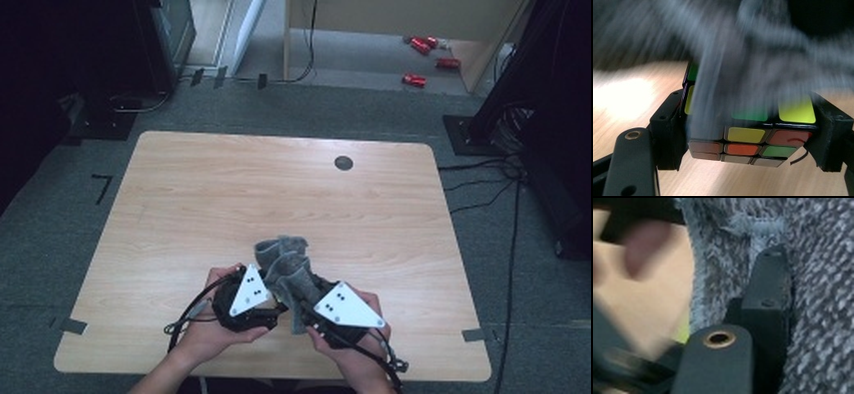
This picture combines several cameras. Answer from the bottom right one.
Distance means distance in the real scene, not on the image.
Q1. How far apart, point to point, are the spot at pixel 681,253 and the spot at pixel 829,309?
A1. ~10.9 inches.

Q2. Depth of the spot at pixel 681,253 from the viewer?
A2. ~13.5 inches.

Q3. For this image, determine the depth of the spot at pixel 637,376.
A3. ~4.7 inches.

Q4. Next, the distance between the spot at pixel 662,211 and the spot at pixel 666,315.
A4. ~5.6 inches.

